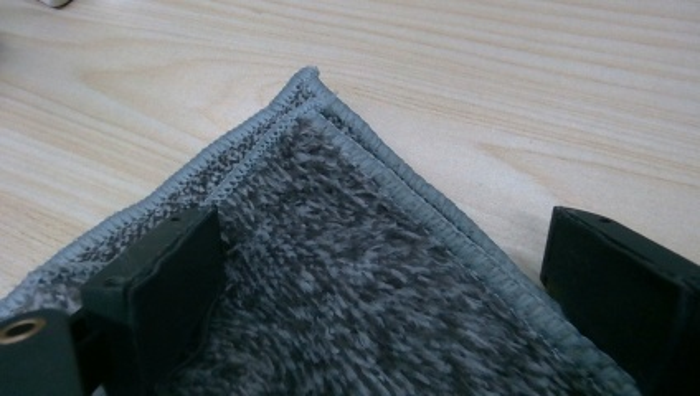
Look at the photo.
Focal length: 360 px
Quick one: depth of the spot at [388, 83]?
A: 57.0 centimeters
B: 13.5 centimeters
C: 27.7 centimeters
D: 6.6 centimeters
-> B: 13.5 centimeters
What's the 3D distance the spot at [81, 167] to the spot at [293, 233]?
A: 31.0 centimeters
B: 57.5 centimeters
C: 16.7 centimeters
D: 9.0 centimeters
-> D: 9.0 centimeters
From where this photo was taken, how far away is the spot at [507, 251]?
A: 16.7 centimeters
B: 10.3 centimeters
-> B: 10.3 centimeters
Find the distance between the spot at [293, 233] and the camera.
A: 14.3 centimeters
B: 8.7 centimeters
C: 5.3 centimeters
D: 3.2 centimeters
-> B: 8.7 centimeters
